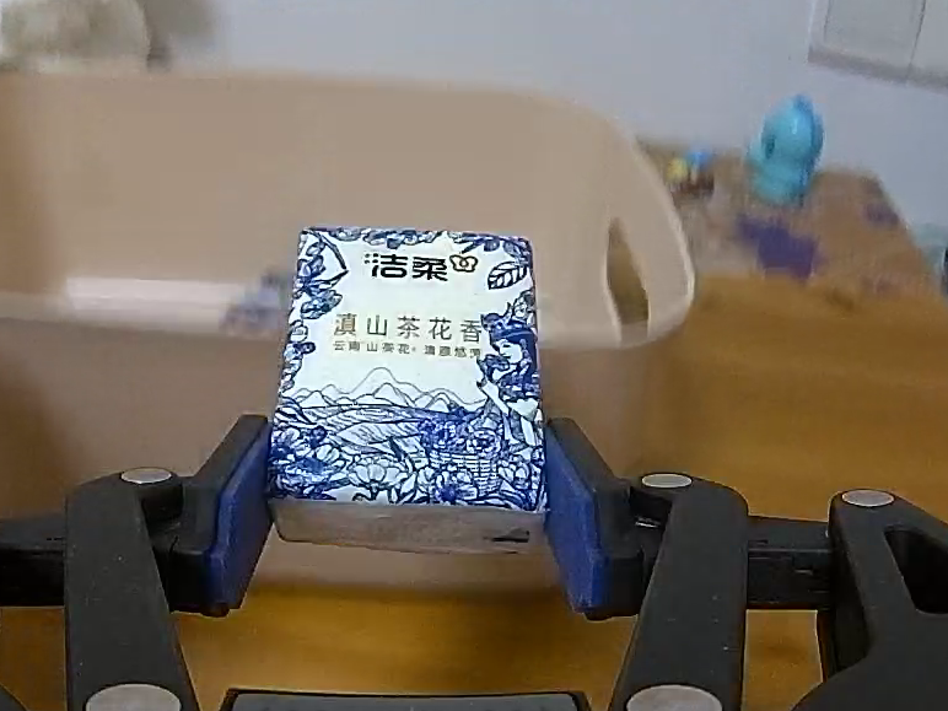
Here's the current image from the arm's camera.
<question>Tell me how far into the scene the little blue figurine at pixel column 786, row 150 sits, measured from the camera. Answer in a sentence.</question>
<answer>The little blue figurine at pixel column 786, row 150 is at a depth of 601 millimeters.</answer>
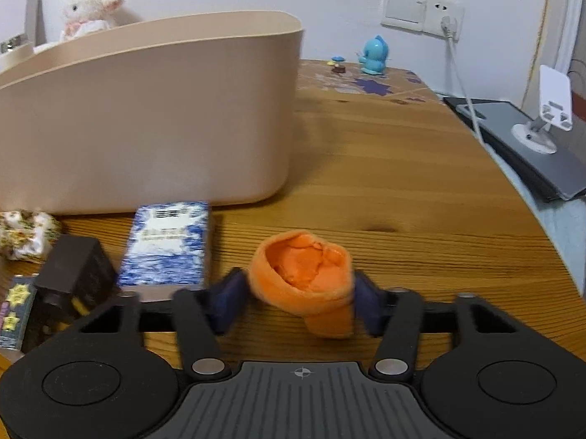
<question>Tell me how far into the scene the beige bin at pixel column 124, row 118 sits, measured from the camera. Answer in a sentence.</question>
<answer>The beige bin at pixel column 124, row 118 is at a depth of 146 millimeters.</answer>
